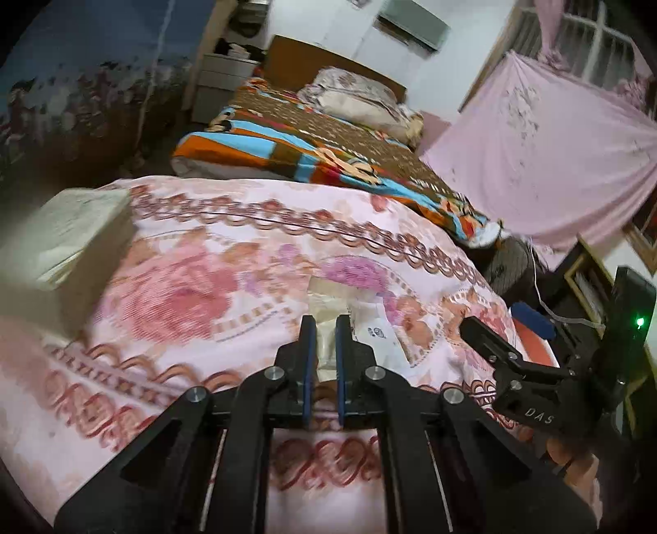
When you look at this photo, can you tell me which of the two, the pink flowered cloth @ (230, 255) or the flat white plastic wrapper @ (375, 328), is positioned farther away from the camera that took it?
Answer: the pink flowered cloth
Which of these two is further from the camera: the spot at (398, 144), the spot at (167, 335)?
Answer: the spot at (398, 144)
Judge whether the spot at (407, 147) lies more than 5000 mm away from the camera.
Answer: nope
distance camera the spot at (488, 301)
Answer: 263 mm
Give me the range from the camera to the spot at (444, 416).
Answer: 61 mm
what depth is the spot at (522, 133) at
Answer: 1024 mm
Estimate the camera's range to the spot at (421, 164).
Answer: 1507 mm
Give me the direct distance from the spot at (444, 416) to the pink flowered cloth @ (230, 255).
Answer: 161 mm
